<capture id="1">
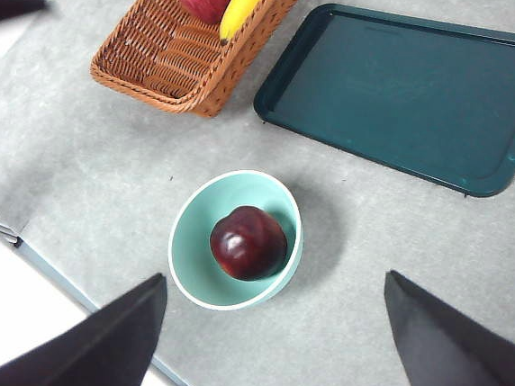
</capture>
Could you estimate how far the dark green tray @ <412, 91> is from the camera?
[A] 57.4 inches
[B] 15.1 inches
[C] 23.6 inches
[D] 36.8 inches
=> [B] 15.1 inches
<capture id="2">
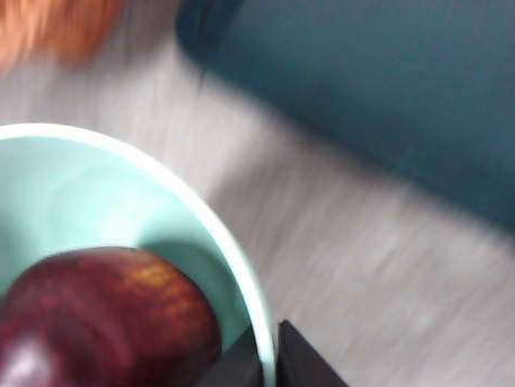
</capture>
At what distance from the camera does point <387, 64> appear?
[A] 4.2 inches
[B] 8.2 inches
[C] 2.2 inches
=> [B] 8.2 inches
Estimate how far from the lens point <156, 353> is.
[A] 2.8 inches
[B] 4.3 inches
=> [B] 4.3 inches
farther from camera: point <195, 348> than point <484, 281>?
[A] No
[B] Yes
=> [A] No
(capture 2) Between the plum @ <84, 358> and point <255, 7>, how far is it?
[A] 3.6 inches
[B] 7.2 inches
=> [B] 7.2 inches
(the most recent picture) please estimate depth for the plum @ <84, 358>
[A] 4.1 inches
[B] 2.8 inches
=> [A] 4.1 inches
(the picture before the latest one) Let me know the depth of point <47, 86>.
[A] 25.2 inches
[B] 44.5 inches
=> [A] 25.2 inches
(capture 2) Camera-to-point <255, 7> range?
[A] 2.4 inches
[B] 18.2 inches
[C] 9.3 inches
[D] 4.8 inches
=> [C] 9.3 inches
